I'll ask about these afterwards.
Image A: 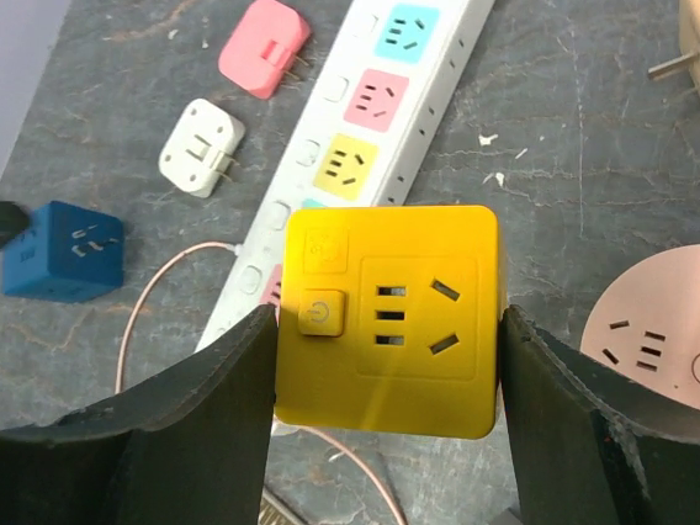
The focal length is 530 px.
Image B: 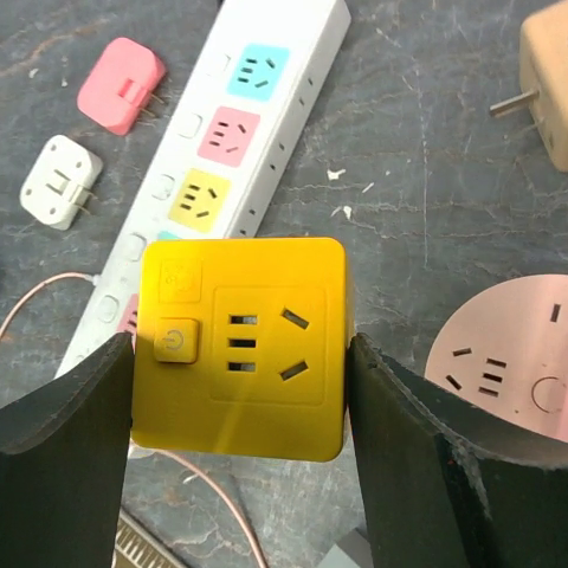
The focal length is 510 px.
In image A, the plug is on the left.
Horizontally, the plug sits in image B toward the left.
